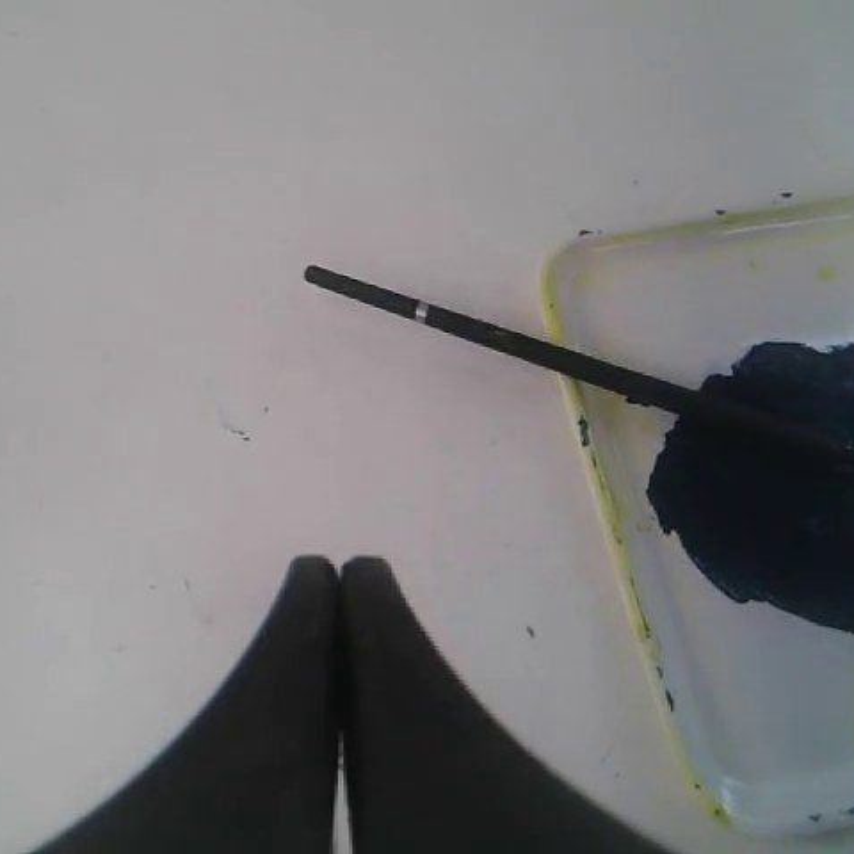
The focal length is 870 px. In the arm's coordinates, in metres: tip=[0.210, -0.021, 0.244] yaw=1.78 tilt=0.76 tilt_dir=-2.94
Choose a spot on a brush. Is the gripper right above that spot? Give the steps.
Brush: at (643, 390)
Where the gripper would land: (327, 708)
Gap right in the image ≈ 0.136 m
Gap up in the image ≈ 0.130 m
Image right, in the arm's axes = (cos(yaw), sin(yaw)) = (cos(1.78), sin(1.78)) = (-0.208, 0.978)
Image up, in the arm's axes = (-sin(yaw), cos(yaw)) = (-0.978, -0.208)
Move = gap right × image right + gap up × image up = 0.136 × (-0.208, 0.978) + 0.130 × (-0.978, -0.208) = (-0.155, 0.106) m
New position = tip + move = (0.210, -0.021) + (-0.155, 0.106) = (0.055, 0.085) m
Distance to move = √((-0.155)² + 0.106²) = 0.188 m
Lined up (within 0.02 m)? 0.188 ≥ 0.02, so no
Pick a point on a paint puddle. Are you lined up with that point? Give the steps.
Paint puddle: at (794, 532)
Where the gripper would land: (327, 708)
Gap right in the image ≈ 0.192 m
Gap up in the image ≈ 0.070 m
Image right, in the arm's axes = (cos(yaw), sin(yaw)) = (cos(1.78), sin(1.78)) = (-0.208, 0.978)
Image up, in the arm's axes = (-sin(yaw), cos(yaw)) = (-0.978, -0.208)
Move = gap right × image right + gap up × image up = 0.192 × (-0.208, 0.978) + 0.070 × (-0.978, -0.208) = (-0.108, 0.173) m
New position = tip + move = (0.210, -0.021) + (-0.108, 0.173) = (0.102, 0.152) m
Distance to move = √((-0.108)² + 0.173²) = 0.204 m
Lined up (within 0.02 m)? 0.204 ≥ 0.02, so no
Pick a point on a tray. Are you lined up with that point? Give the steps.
Tray: at (781, 703)
Where the gripper would land: (327, 708)
Gap right in the image ≈ 0.175 m
Gap up in the image ≈ 0.004 m
Image right, in the arm's axes = (cos(yaw), sin(yaw)) = (cos(1.78), sin(1.78)) = (-0.208, 0.978)
Image up, in the arm's axes = (-sin(yaw), cos(yaw)) = (-0.978, -0.208)
Move = gap right × image right + gap up × image up = 0.175 × (-0.208, 0.978) + 0.004 × (-0.978, -0.208) = (-0.040, 0.170) m
New position = tip + move = (0.210, -0.021) + (-0.040, 0.170) = (0.170, 0.149) m
Distance to move = √((-0.040)² + 0.170²) = 0.175 m
Lined up (within 0.02 m)? 0.175 ≥ 0.02, so no
